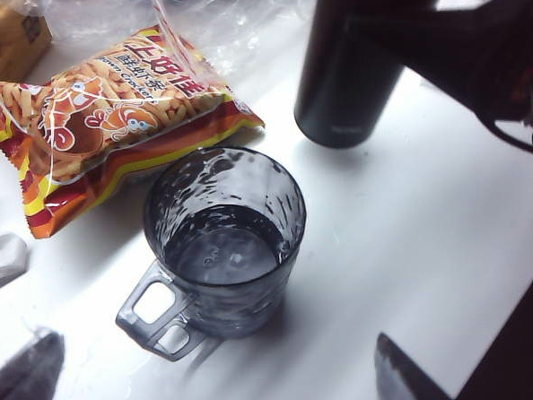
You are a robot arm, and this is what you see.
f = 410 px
Operator: Gripper aimed at the cup at (224,209), within 3 centimetres?
1: Yes 2: No
Robot: 2
Operator: In this image, is the snack bag at (129,110) less than 10 centimetres from the tips of the fingers?
1: No 2: Yes
Robot: 1
Operator: Is the cup at (224,209) beyond where the jaws end up after a 6.4 centimetres advance along their pointing direction?
1: No 2: Yes
Robot: 2
